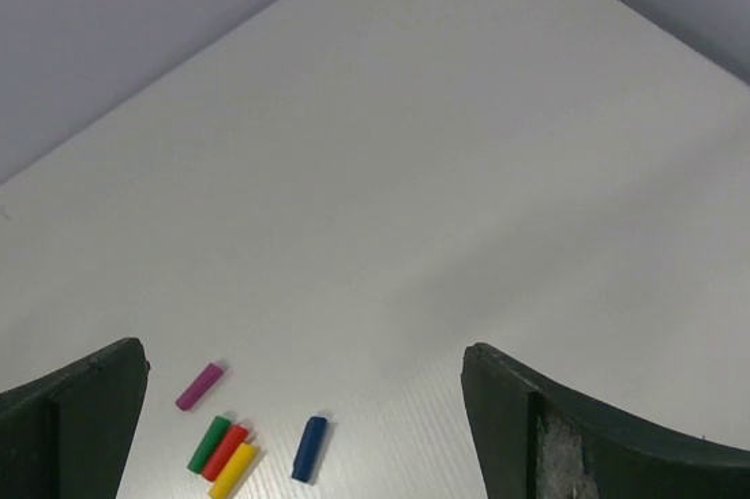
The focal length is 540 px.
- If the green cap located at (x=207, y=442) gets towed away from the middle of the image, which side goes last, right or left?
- Right.
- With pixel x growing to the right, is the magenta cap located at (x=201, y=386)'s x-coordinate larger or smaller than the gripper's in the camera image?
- Smaller.
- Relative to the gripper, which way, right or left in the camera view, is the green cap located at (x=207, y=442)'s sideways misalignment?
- Left.
